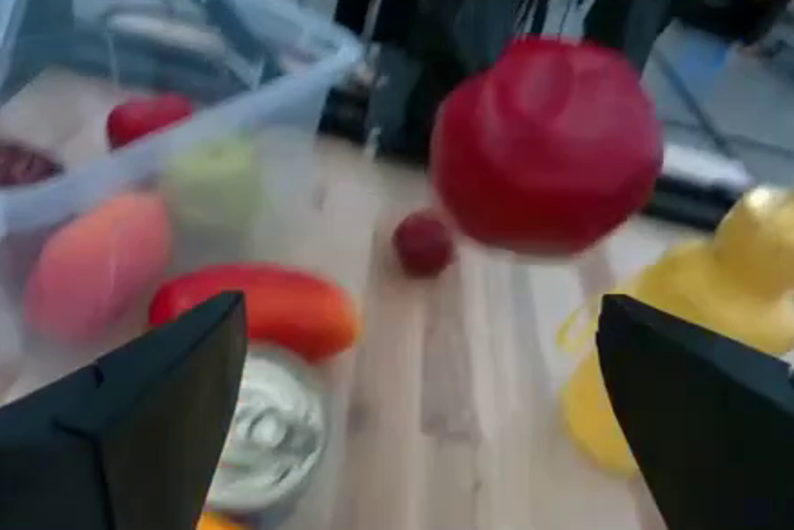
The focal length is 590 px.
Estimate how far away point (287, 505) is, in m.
0.29
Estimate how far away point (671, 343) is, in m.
0.08
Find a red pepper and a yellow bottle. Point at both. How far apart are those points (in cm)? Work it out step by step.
Red pepper: at (300, 307), depth ≈ 33.3 cm
Yellow bottle: at (726, 280), depth ≈ 28.3 cm
Offset in the image plane ≈ 21.2 cm
Depth offset = 33.3 − 28.3 = 5.0 cm
Total distance = √(offset in the image plane² + depth offset²) = √(21.2² + 5.0²) = 21.8 cm
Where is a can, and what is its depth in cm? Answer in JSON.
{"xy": [276, 440], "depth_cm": 28.0}
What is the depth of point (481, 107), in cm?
15.1
